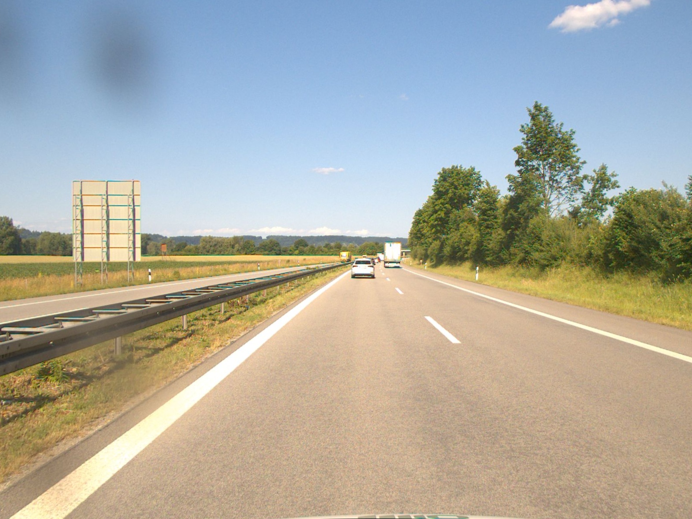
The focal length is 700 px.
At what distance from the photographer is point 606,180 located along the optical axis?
49.5 meters

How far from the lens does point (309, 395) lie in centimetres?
795

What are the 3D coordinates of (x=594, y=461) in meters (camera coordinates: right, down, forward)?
(1.89, 1.47, 5.24)

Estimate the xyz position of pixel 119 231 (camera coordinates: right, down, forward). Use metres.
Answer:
(-17.03, -2.02, 53.24)

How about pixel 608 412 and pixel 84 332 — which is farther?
pixel 84 332

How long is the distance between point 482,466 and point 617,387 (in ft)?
13.4

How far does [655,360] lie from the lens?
428 inches

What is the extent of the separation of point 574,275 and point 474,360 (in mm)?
30076

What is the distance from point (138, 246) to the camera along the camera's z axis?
175 ft

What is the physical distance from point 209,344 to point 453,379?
4.98 meters

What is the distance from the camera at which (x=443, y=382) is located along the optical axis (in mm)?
8698

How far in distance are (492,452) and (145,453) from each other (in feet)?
9.00

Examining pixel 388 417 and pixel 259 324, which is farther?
pixel 259 324

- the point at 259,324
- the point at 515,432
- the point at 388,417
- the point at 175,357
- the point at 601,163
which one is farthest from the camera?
the point at 601,163

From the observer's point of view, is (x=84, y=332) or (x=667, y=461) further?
(x=84, y=332)

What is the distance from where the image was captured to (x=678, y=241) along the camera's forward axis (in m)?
25.0

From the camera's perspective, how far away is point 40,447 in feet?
18.3

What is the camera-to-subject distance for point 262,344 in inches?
487

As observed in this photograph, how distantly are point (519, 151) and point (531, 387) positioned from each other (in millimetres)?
45901

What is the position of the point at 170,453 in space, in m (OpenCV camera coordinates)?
(-1.37, 1.44, 5.53)

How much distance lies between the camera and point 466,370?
31.7ft

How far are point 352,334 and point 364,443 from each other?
26.9 ft

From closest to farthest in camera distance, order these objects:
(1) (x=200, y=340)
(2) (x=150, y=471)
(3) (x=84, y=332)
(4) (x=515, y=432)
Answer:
(2) (x=150, y=471) → (4) (x=515, y=432) → (3) (x=84, y=332) → (1) (x=200, y=340)
